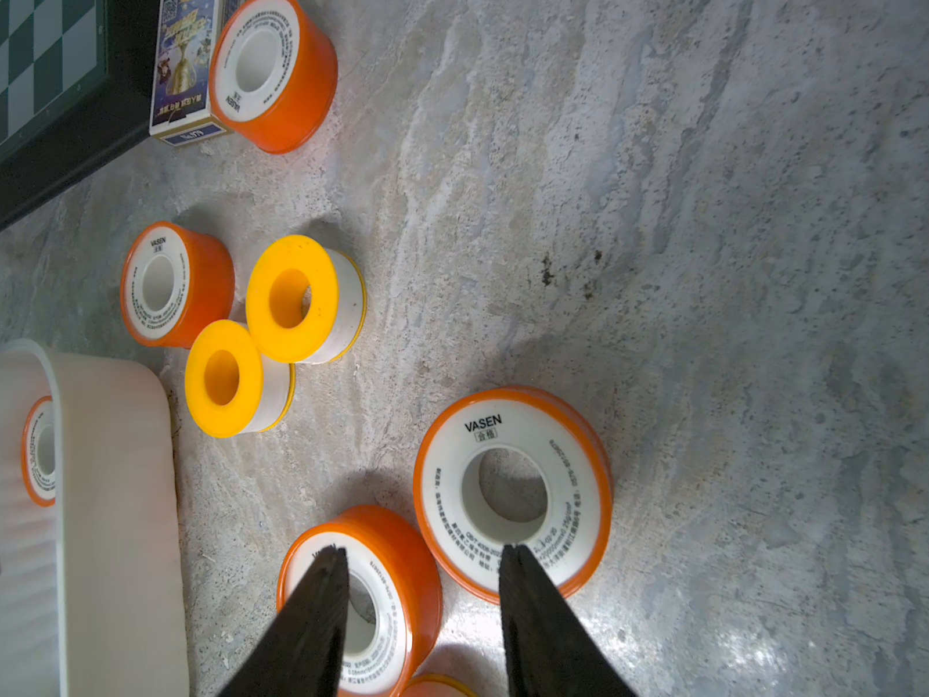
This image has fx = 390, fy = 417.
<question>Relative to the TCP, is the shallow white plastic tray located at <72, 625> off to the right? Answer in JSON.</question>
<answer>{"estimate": false}</answer>
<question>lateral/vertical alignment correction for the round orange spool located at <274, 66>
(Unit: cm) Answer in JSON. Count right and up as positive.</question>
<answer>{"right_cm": -7.3, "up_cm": 11.6}</answer>
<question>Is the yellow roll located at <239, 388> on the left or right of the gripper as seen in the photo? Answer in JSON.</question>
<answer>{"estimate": "left"}</answer>
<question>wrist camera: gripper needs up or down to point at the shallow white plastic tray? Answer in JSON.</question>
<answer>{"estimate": "down"}</answer>
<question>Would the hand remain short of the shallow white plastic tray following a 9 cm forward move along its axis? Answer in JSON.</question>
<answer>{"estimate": false}</answer>
